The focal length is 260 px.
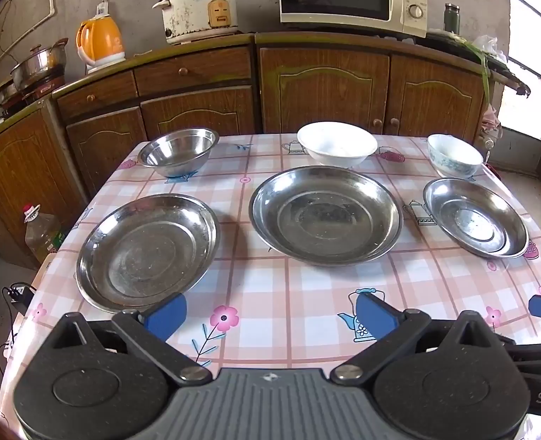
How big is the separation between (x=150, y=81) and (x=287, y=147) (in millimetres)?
506

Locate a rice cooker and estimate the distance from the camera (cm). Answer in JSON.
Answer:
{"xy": [199, 14], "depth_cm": 64.8}

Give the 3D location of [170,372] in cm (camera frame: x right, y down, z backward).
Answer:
(-2.7, 4.1, -5.9)

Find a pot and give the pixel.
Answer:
(38, 65)

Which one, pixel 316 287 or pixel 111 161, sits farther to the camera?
pixel 111 161

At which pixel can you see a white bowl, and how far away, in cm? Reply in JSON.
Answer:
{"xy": [337, 143], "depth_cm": 52.4}

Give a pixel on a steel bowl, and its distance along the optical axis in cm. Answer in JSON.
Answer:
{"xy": [178, 151], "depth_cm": 53.3}

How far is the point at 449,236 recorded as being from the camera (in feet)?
1.08

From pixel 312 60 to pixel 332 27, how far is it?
16.7 cm

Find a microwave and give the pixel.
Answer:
(351, 8)

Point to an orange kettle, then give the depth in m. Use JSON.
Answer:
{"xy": [98, 40], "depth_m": 0.648}

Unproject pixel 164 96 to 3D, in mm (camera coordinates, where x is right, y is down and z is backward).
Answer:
(-328, -389, -714)

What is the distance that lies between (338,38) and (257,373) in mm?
764

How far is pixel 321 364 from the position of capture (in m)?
0.22

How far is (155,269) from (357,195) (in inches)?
12.56

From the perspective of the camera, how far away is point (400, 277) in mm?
288

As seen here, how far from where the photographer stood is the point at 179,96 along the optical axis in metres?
0.71

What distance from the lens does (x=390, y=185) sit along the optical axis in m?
0.44

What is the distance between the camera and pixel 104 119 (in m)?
0.74

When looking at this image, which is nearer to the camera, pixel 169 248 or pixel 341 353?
pixel 341 353

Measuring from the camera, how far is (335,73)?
64.9 cm

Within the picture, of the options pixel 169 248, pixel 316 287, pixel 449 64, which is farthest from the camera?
pixel 449 64

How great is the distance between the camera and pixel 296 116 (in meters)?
0.74
